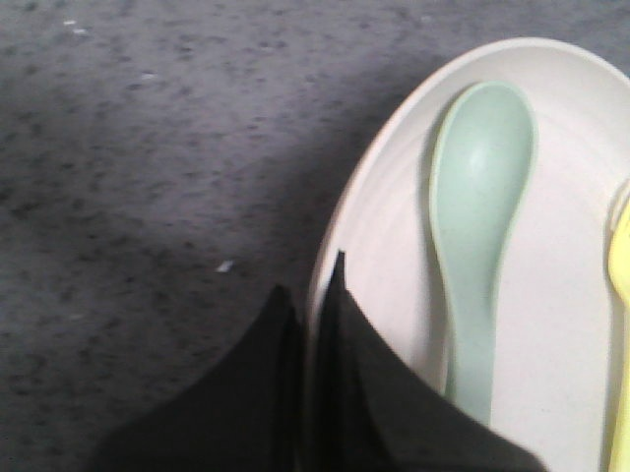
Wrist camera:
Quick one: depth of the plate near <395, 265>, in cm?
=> 15.7 cm
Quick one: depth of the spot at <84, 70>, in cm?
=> 14.3 cm
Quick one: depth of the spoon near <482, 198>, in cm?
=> 17.8 cm
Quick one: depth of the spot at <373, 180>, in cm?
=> 14.8 cm
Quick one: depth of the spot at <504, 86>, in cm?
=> 17.2 cm
